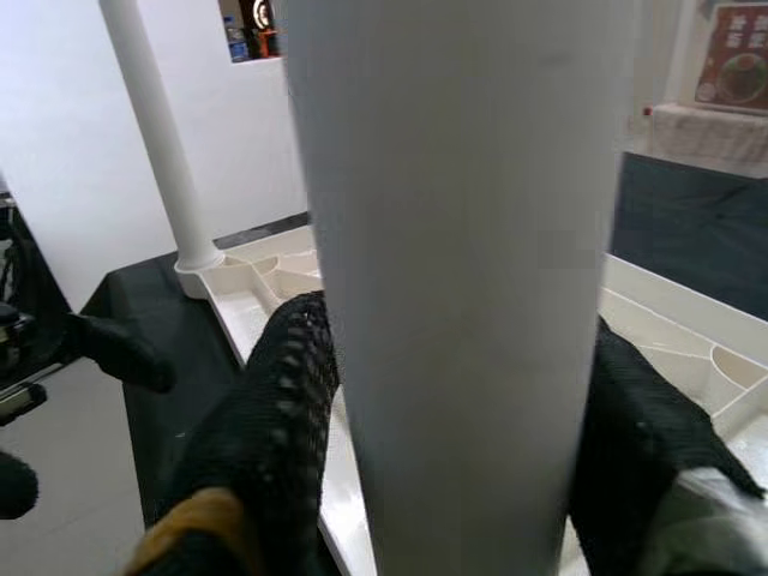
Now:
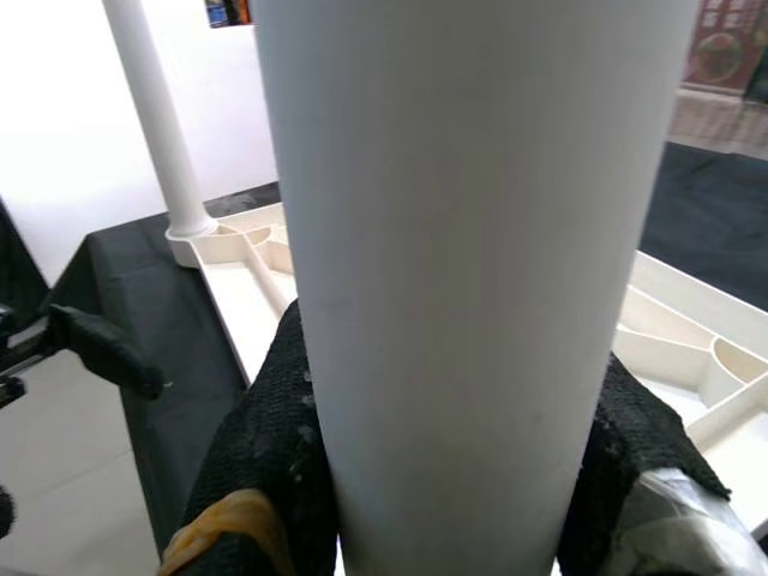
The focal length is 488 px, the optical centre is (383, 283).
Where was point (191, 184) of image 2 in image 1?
[201, 218]
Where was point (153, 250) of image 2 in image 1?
[167, 284]
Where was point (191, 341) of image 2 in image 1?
[202, 367]
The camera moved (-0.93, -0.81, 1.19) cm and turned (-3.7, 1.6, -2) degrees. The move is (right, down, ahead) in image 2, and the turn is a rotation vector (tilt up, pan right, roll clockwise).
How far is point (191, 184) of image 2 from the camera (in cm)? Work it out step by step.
In image 1: (201, 218)
Lens distortion: small
Corrected for the turn = (201, 218) rotated by (3.7, -1.6, 2) degrees = (186, 178)
Parallax in y = 178 - 184 = -6 px, too small to triangulate
Depth ≈ 48.0 cm
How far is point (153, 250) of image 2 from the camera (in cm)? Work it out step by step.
In image 1: (167, 284)
Lens distortion: small
Corrected for the turn = (167, 284) rotated by (3.7, -1.6, 2) degrees = (151, 244)
Parallax in y = 244 - 250 = -6 px, too small to triangulate
Depth ≈ 50.6 cm
